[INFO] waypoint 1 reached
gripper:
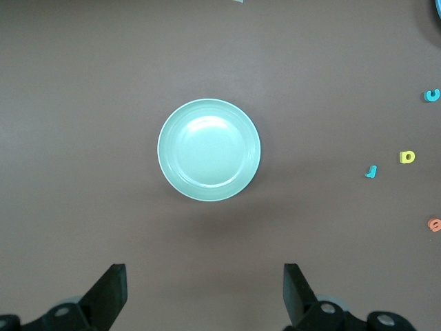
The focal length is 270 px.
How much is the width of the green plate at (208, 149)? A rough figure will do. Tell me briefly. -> Probably around 0.20 m.
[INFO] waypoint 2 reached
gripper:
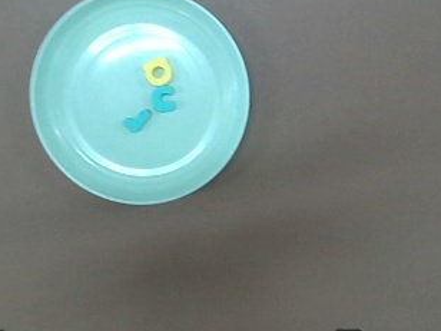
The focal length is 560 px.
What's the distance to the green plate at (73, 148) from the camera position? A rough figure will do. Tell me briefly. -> Roughly 0.52 m from the viewpoint.
